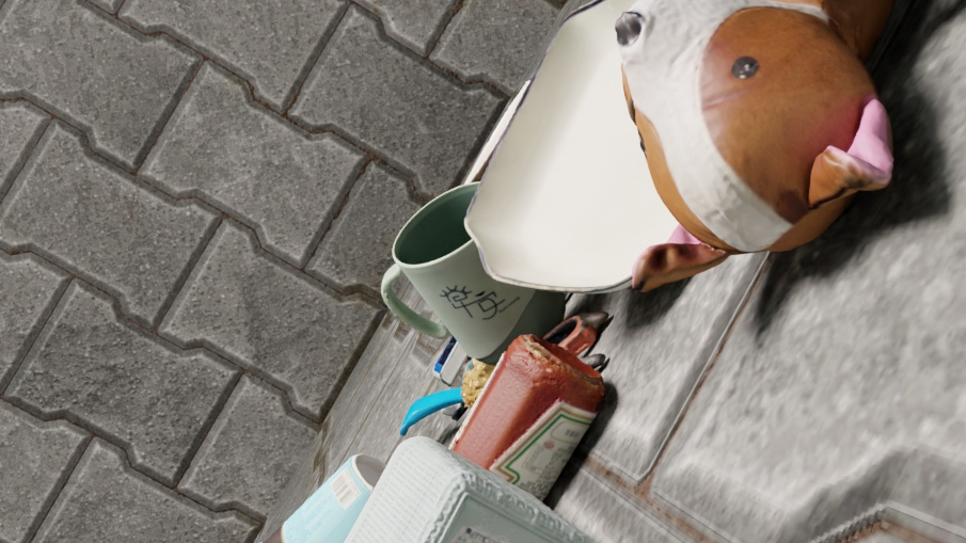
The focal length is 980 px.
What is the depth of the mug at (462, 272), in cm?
66.9
